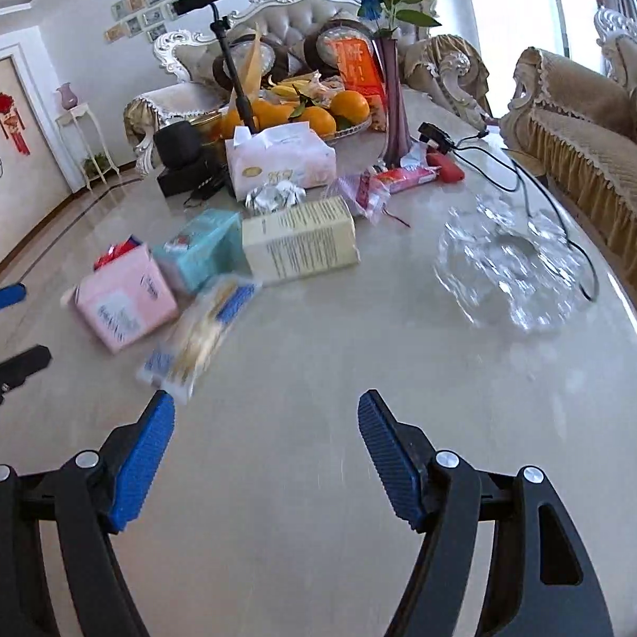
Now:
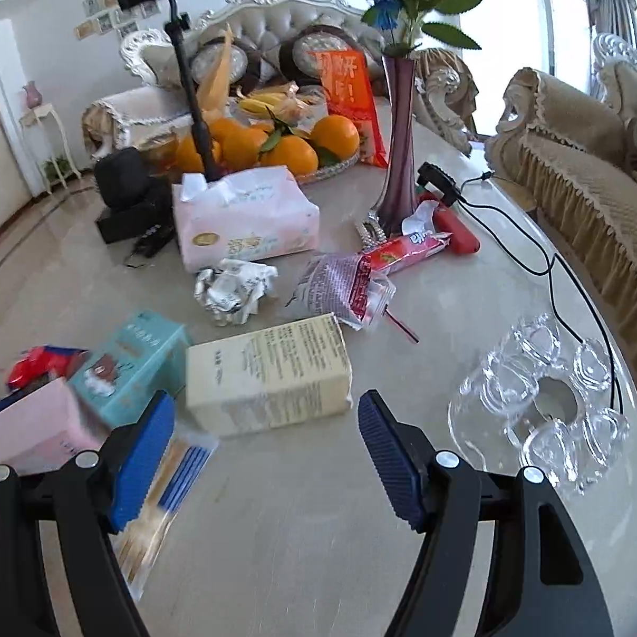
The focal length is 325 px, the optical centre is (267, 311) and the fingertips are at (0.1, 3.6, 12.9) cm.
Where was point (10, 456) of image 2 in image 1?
[98, 295]
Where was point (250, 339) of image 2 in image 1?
[285, 212]
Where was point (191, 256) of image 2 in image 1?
[241, 184]
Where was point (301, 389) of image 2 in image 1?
[320, 232]
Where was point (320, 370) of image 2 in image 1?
[332, 220]
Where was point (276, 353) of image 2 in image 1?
[302, 215]
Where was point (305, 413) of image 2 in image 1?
[325, 262]
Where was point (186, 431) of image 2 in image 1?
[238, 277]
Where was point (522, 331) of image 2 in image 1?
[483, 204]
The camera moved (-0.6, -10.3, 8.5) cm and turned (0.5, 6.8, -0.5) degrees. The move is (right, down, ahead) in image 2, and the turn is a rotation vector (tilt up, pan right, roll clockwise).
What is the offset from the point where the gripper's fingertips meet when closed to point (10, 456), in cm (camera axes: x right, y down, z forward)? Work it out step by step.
In image 1: (98, 295)
Lens distortion: too large to triangulate
Depth ≈ 13.7 cm
Right of the camera ≈ -15.9 cm
Down from the camera ≈ 8.9 cm
From the fingertips = (right, down, depth) − fingertips = (-15.9, 8.9, 13.7) − (0.1, 3.6, 12.9) = (-16.0, 5.3, 0.8) cm
Between the fingers? no
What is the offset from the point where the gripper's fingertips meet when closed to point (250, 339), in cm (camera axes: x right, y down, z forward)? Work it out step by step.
In image 1: (285, 212)
Lens distortion: small
Corrected for the turn = (285, 212) rotated by (-0.5, -6.8, 0.5) degrees = (247, 215)
Disparity in y = 215 − 339 = -124 px
Pixels from centre = 215 − 311 = -96 px
Depth = (focal length × move down − pixels from centre × move ahead) ÷ disparity = (325 × (-10.3) − (-96) × 8.5) ÷ (-124) = (-3347.5 − (-816)) ÷ (-124) = -2531.5 ÷ (-124) = 20.4 cm
Right of the camera = (x − centre x) × depth ÷ focal length = (250 − 267) × 20.4 ÷ 325 = -1.1 cm
Down from the camera = (y − centre y) × depth ÷ focal length = (339 − 311) × 20.4 ÷ 325 = 1.8 cm
From the fingertips = (right, down, depth) − fingertips = (-1.1, 1.8, 20.4) − (0.1, 3.6, 12.9) = (-1.2, -1.8, 7.5) cm
Between the fingers? no
